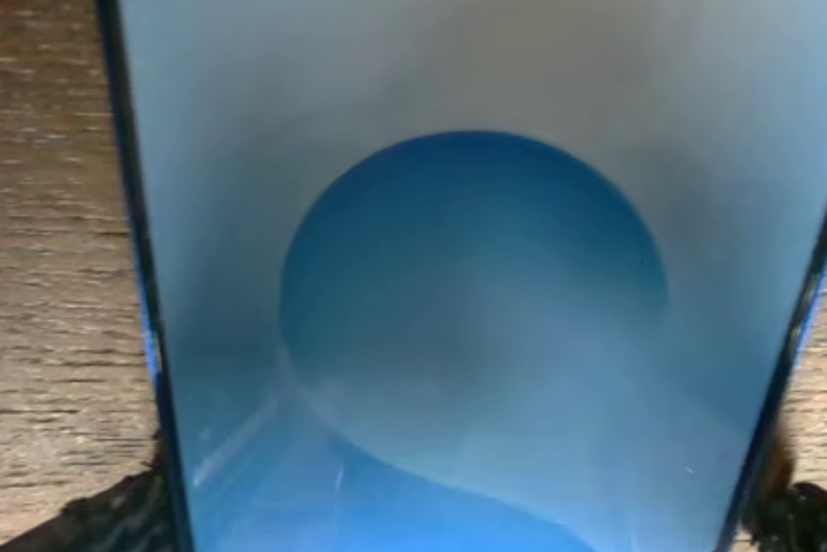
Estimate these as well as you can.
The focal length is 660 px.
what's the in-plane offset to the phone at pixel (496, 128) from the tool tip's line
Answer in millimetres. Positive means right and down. (2, -56)
